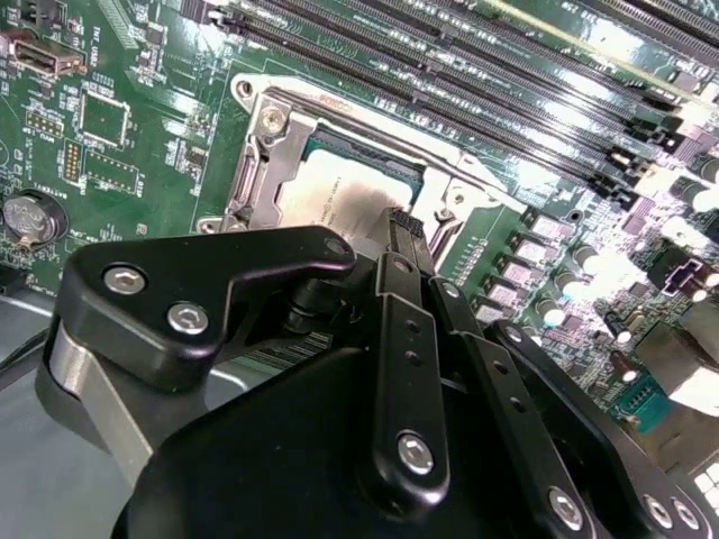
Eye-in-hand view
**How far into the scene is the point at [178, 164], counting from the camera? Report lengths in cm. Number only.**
16.4

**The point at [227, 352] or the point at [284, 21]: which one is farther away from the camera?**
point at [284, 21]

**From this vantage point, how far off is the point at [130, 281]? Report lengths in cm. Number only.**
7.5

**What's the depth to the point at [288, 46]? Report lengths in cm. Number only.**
14.1

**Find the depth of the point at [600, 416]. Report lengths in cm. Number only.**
10.0

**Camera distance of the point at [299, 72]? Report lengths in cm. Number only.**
14.5

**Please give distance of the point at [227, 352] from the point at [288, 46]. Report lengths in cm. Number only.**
9.9

